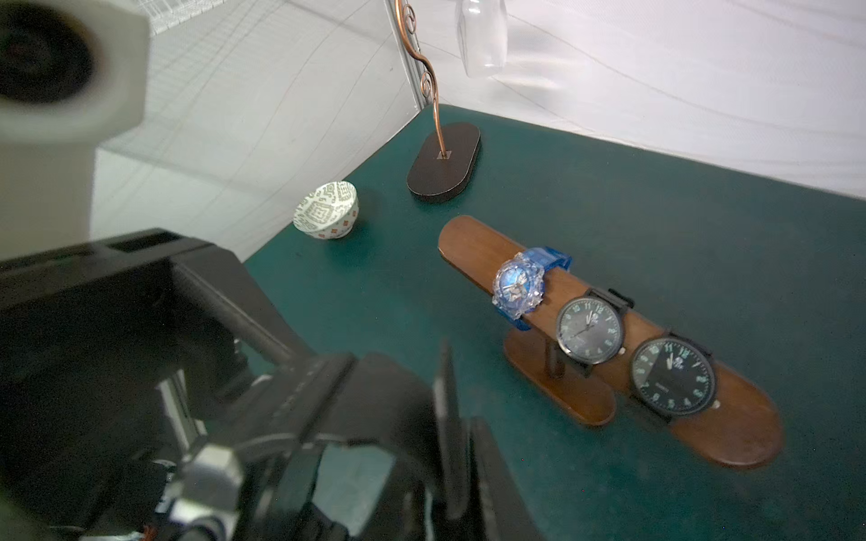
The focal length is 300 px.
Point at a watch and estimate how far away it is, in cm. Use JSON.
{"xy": [518, 282], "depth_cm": 21.5}
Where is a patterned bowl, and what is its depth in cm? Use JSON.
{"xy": [326, 213], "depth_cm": 56.4}
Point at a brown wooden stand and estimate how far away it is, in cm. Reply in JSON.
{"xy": [735, 434], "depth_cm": 15.5}
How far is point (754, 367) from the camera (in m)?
0.30
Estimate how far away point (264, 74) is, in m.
0.53
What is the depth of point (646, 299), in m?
0.36
